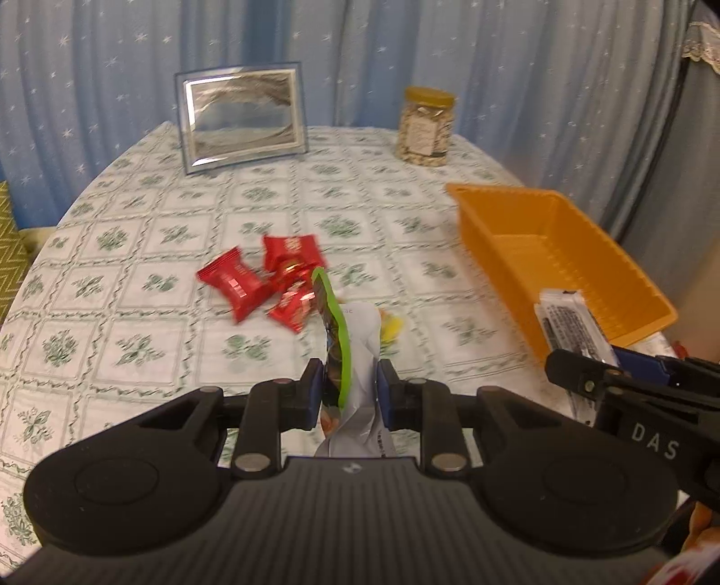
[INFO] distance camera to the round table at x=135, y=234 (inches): 14
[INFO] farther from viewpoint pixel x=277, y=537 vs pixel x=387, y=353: pixel x=387, y=353
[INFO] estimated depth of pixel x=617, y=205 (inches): 41
